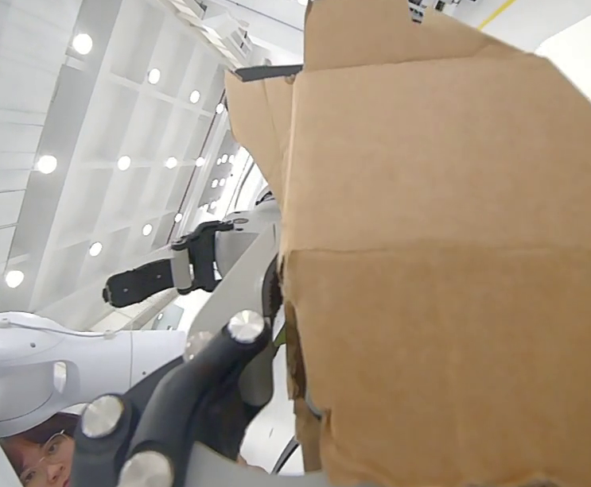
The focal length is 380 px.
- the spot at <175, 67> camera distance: 5.51 metres
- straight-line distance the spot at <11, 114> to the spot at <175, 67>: 2.51 metres
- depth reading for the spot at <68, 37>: 3.78 metres
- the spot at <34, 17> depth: 3.39 metres
